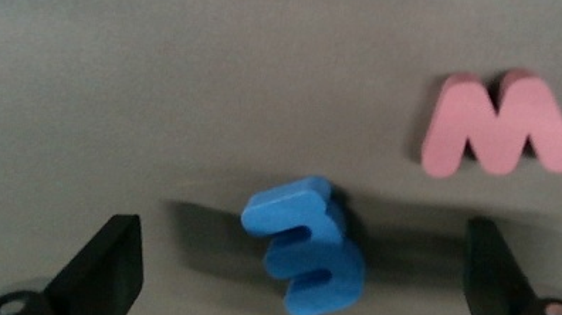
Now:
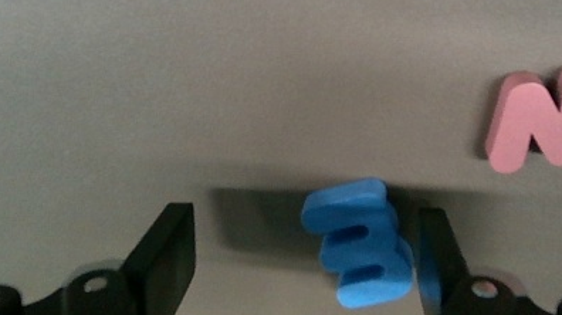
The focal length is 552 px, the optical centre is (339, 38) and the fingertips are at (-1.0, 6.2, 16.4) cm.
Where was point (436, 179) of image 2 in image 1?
[372, 181]
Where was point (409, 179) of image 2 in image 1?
[348, 179]
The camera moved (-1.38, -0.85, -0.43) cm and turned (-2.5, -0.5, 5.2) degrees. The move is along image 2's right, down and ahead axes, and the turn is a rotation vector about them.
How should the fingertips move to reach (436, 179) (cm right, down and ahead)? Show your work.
Same point in image 1: (372, 181)
Lens distortion: small
With the camera's turn undone = (372, 181) rotated by (2.5, 0.5, -5.2) degrees = (388, 152)
Parallax in x = 388 - 436 = -48 px
Pixels from centre = 388 - 339 = 49 px
Depth = (focal length * move right - pixels from centre * move ahead) / parallax = (552 * (-1.38) - 49 * (-0.43)) / (-48) = (-761.76 - (-21.07)) / (-48) = -740.69 / (-48) = 15.4 cm
Right of the camera = (x - centre x) * depth / focal length = (436 - 339) * 15.4 / 552 = 2.7 cm
Down from the camera = (y - centre y) * depth / focal length = (179 - 38) * 15.4 / 552 = 3.9 cm
From the fingertips = (right, down, depth) - fingertips = (2.7, 3.9, 15.4) - (-1.0, 6.2, 16.4) = (3.7, -2.3, -1.0) cm
If I closed now, would that point be between the fingertips? no
